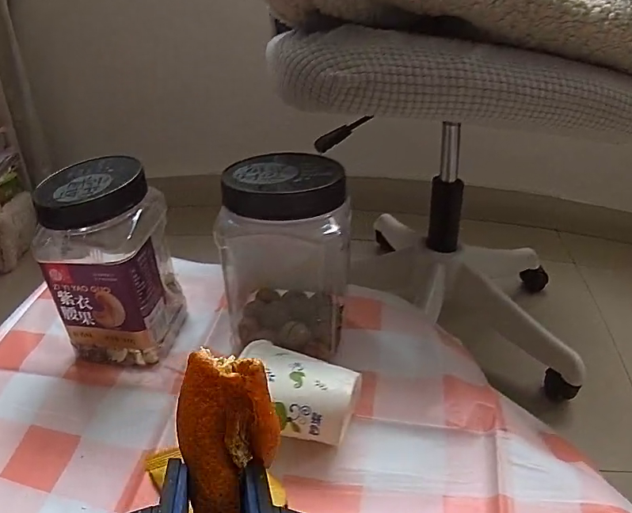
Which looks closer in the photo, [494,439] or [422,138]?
[494,439]

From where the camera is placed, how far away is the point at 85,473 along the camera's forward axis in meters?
0.300

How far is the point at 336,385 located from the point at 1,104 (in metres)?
1.245

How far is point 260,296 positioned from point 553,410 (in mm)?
574

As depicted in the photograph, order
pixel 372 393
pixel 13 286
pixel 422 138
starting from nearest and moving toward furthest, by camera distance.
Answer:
pixel 372 393 < pixel 13 286 < pixel 422 138

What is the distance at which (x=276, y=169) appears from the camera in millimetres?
372

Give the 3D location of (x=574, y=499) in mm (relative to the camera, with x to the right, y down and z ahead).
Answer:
(196, 157, 284)

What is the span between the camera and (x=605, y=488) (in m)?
0.298

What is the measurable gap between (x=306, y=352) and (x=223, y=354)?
0.073 m

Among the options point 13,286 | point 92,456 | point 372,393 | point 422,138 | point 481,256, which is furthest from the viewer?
point 422,138

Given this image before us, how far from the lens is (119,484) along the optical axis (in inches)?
11.63

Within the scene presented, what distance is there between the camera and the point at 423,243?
0.787m

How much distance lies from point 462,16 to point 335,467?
0.398 m

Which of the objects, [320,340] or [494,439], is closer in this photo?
[494,439]

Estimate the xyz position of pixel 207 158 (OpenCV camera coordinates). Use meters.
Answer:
(-0.276, -0.263, 1.253)

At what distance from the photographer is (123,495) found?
28.6 cm

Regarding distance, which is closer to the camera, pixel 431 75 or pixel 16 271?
pixel 431 75

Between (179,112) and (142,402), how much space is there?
3.214 feet

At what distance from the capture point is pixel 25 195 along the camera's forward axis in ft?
3.765

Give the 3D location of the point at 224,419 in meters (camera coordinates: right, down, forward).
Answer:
(-0.020, 0.036, 0.101)

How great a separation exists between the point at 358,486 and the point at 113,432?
192 mm

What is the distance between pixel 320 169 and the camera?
0.364m

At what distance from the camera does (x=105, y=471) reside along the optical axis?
304 millimetres
